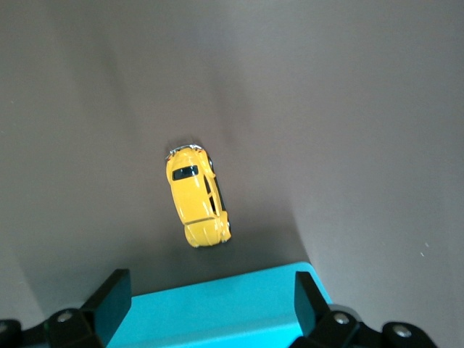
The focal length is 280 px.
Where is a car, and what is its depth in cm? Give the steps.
Position in the image: (197, 206)
Edge pixels: (182, 146), (212, 245)
Span in the image = √((212 − 182)² + (245 − 146)²) = 103 px
Actual span ≈ 10.7 cm
Depth = focal length × actual span / span in the image = 280 × 10.7 / 103 = 29.1 cm
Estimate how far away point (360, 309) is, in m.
0.323
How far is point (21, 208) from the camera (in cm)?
31.3
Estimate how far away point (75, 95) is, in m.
0.283
